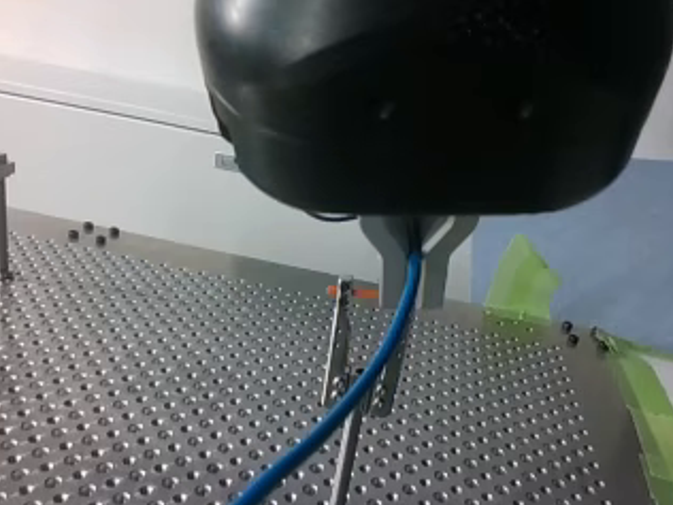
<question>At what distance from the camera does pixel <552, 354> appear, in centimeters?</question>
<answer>Roughly 61.0 centimeters.</answer>
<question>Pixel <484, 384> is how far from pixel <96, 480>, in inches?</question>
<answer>Roughly 12.1 inches.</answer>
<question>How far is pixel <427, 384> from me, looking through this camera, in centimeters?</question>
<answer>Roughly 52.4 centimeters.</answer>
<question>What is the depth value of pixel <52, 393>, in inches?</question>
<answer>Roughly 17.5 inches.</answer>
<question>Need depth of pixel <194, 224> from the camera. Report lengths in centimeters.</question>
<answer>Roughly 122.3 centimeters.</answer>
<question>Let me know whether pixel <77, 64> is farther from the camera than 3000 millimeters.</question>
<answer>No.</answer>
